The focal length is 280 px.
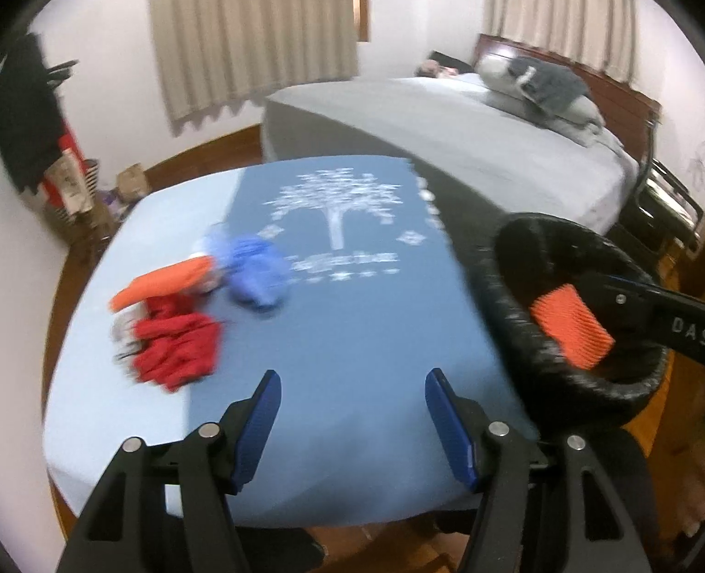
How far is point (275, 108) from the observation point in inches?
53.50

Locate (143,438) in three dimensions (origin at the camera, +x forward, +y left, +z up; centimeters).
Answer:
(19.0, 20.6, -14.5)

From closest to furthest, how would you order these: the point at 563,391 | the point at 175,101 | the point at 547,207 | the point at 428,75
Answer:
1. the point at 563,391
2. the point at 547,207
3. the point at 175,101
4. the point at 428,75

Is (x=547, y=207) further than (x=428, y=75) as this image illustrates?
No

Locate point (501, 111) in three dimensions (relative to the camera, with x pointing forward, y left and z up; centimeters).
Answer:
(121.0, -83.7, 100.1)

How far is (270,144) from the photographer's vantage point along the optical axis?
62.75 inches

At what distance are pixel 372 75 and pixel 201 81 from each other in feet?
5.037

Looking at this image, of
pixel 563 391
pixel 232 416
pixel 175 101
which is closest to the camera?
pixel 232 416

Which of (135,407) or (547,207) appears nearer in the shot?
(135,407)

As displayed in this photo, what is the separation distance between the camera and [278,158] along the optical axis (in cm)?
161.0

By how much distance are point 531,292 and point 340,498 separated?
415mm

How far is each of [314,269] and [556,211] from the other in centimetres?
56.6

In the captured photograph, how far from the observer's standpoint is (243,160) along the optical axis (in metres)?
1.839

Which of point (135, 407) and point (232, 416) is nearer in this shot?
point (232, 416)

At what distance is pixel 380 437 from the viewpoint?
0.206 meters

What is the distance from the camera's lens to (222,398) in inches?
8.88

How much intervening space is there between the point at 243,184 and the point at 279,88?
188.3 centimetres

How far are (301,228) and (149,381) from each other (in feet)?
0.895

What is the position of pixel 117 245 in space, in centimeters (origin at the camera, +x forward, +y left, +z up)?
(39.0, 44.1, 8.3)

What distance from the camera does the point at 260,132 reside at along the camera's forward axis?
194.3 cm

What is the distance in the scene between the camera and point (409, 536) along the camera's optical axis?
47.8 cm

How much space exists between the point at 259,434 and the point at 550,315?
0.458 metres

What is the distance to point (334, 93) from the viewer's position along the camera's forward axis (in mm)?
1186
